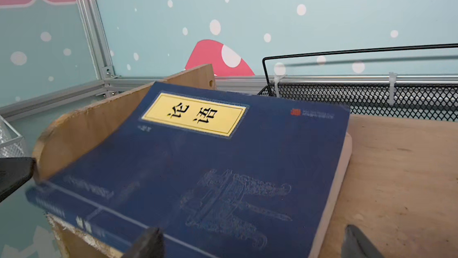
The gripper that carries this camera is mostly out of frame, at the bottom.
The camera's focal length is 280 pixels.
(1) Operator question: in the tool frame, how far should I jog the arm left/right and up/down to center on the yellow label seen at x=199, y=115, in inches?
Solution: 1.6 inches to the left, then 1.3 inches down
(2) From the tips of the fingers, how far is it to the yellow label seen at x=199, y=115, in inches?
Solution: 5.6 inches
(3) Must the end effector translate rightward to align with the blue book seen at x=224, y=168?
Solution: no
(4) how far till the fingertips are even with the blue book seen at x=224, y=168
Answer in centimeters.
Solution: 7.3 centimeters
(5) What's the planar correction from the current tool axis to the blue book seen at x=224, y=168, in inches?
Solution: 0.6 inches to the left, then 1.3 inches down
